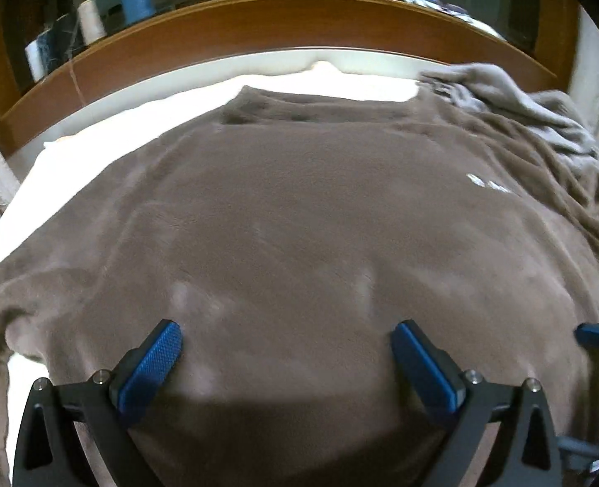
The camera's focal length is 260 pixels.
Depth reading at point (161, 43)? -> 25.8 cm
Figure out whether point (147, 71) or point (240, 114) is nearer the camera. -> point (240, 114)
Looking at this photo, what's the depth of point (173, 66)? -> 29.8 cm
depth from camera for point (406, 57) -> 33.5 cm
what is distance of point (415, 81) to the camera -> 37.6 cm
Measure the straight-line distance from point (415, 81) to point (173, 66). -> 42.5 cm
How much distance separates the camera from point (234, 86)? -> 35.1 cm
